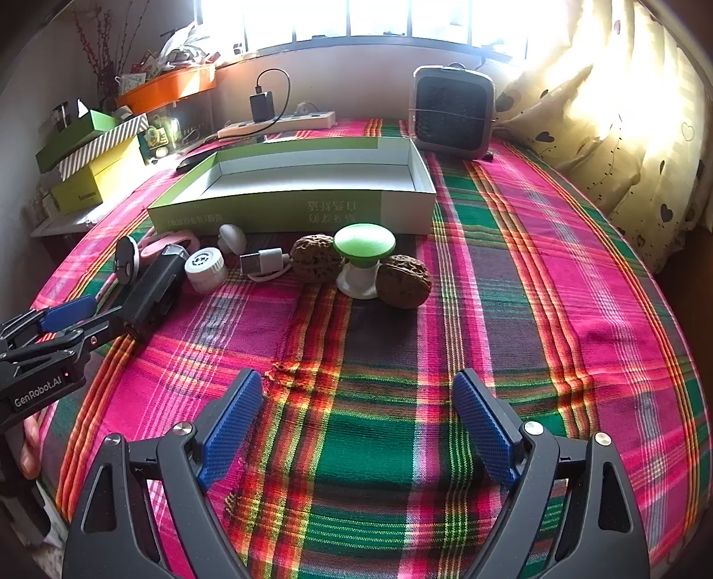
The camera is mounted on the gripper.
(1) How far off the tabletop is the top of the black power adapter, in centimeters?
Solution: It reaches 8.6 centimetres.
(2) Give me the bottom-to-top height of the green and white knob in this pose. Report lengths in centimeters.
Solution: Its top is 3.1 centimetres up.
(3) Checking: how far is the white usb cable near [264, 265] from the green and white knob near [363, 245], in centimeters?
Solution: Roughly 6.4 centimetres in a straight line.
